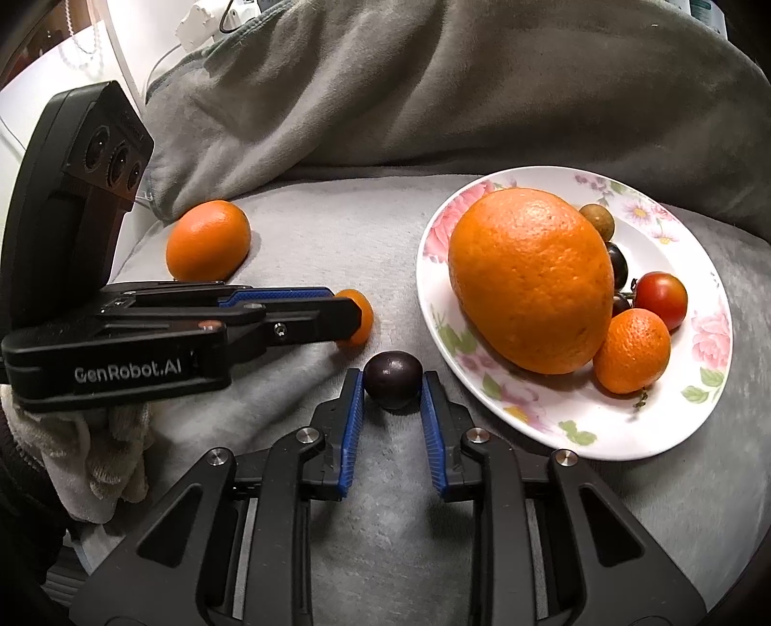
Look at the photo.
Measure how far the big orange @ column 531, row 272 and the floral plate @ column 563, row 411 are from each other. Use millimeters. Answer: Close to 55 millimeters.
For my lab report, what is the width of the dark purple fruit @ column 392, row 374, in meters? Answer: That'd be about 0.023 meters.
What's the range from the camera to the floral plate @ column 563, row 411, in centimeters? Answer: Estimated at 8.9 centimeters.
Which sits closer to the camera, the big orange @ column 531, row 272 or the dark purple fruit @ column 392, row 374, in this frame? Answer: The big orange is closer.
